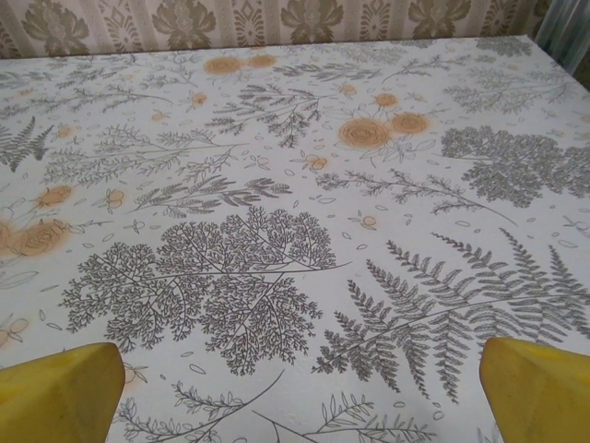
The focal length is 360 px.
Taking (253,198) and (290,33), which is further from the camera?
(290,33)

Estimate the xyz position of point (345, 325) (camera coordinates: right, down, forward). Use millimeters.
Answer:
(24, 54, 185)

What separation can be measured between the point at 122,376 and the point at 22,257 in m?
0.175

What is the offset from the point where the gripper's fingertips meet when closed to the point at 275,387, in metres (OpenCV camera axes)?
(-0.012, 0.041, 0.073)

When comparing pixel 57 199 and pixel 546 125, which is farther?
pixel 546 125

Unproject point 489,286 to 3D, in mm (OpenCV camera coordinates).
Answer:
(106, 36, 197)

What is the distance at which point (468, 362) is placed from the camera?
0.171m

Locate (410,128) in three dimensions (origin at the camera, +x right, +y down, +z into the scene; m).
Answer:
(0.093, -0.076, 0.295)

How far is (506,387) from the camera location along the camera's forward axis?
84 millimetres

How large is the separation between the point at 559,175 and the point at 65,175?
1.182ft

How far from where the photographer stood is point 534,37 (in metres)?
0.420

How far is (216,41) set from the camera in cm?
40.9

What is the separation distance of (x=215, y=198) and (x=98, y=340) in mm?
110

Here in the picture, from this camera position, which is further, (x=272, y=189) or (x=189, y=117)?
(x=189, y=117)

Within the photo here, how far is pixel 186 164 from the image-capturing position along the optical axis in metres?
0.272

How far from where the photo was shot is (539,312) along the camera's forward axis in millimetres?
187

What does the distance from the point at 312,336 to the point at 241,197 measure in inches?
4.28

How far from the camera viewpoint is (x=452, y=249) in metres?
0.214

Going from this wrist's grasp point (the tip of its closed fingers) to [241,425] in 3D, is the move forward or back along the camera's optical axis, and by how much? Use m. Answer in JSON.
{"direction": "forward", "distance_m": 0.063}

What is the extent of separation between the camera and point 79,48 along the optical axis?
407mm

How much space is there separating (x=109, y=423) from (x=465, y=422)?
0.465ft

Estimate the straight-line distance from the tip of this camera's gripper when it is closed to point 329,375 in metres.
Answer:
0.086

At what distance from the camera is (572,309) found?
0.187 metres

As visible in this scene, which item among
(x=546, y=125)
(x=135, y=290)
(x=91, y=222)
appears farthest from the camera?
(x=546, y=125)

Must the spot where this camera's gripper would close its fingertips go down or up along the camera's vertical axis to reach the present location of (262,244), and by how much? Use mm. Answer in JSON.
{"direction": "up", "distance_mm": 22}

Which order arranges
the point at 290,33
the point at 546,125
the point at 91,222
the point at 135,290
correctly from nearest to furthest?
the point at 135,290 → the point at 91,222 → the point at 546,125 → the point at 290,33

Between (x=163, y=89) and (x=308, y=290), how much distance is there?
26.0 cm
